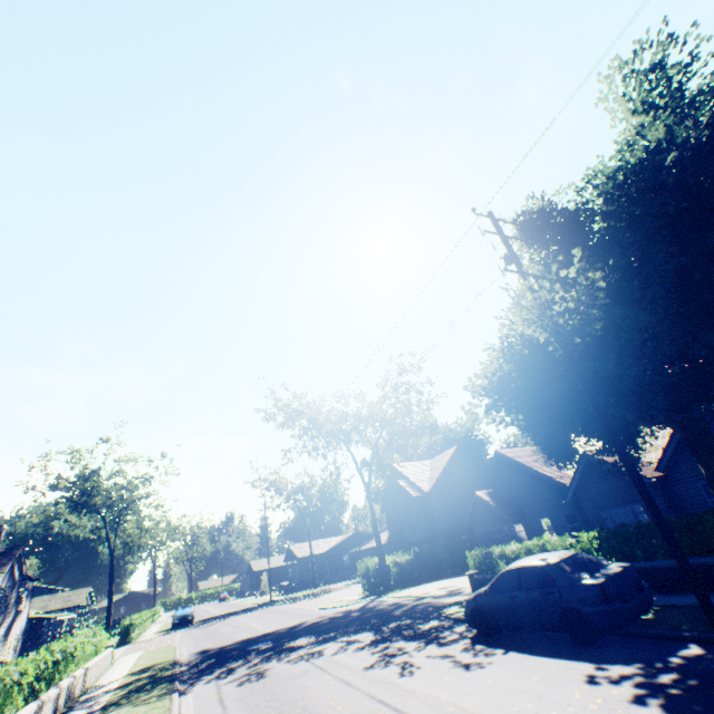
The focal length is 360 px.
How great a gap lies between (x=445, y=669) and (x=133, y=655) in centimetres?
2301

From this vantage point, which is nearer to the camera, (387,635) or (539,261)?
(387,635)

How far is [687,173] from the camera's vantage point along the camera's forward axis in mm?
7906

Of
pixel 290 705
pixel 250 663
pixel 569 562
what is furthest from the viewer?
pixel 250 663

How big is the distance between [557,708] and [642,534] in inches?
311

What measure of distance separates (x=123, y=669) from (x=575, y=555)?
68.7ft

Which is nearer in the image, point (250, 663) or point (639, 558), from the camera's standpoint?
point (250, 663)

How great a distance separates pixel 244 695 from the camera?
942cm

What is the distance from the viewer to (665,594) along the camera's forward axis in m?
9.84

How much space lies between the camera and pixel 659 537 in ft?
34.6

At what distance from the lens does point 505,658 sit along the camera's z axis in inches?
314

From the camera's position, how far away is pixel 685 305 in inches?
345

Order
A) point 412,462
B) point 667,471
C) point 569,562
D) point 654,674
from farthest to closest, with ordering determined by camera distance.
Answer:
point 412,462
point 667,471
point 569,562
point 654,674

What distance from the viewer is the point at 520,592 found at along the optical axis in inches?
359

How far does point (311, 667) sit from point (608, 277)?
13646 millimetres

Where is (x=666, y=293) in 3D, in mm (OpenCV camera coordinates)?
(7568, -1541, 8727)

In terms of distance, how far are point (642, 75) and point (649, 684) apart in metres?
14.2

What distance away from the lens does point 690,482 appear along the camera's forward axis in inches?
688

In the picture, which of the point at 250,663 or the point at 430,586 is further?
the point at 430,586

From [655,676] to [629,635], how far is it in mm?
2389

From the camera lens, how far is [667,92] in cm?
974

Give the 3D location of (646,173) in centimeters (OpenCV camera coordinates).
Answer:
(805, -510, 992)

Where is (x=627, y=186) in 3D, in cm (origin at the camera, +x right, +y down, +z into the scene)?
(791, -497, 1044)
